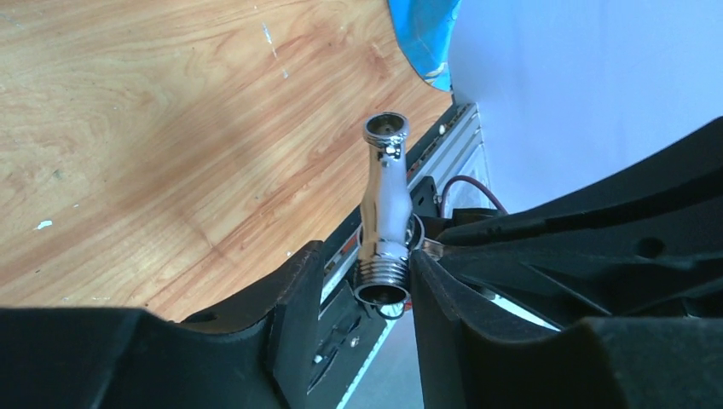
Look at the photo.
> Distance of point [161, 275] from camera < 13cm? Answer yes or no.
no
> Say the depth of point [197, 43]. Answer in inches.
Roughly 9.3in from the viewpoint.
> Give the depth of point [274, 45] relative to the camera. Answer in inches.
Point [274, 45] sits about 11.2in away.
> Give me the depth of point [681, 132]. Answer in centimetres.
The depth is 49.7cm.
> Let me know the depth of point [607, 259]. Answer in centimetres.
Estimated at 13.9cm.
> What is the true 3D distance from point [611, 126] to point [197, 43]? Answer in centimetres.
I get 55.9cm.
